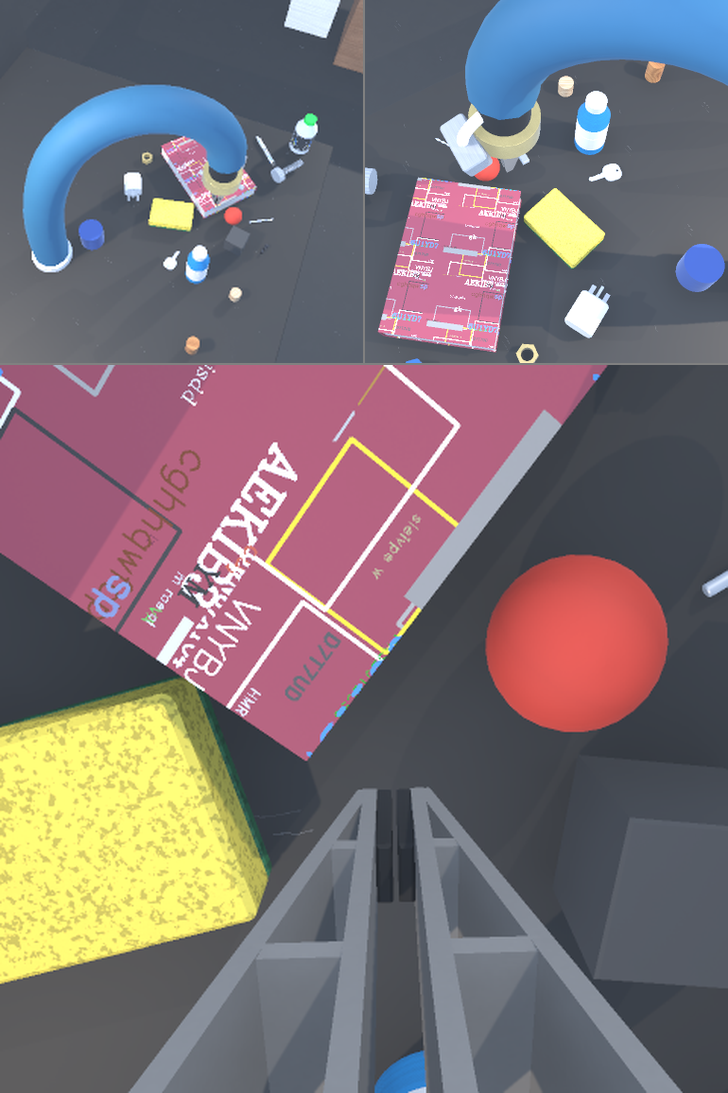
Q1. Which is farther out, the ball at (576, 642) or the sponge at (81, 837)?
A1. sponge

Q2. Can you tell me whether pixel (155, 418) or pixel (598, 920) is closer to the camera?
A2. pixel (155, 418)

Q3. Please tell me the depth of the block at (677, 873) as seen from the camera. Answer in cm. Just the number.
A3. 14.9

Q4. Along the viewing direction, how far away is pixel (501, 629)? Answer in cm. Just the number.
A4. 14.9

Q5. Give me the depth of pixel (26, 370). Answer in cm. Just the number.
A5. 13.3

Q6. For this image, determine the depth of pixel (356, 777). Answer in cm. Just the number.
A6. 19.2

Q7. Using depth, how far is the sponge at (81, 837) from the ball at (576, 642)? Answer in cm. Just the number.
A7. 13.1

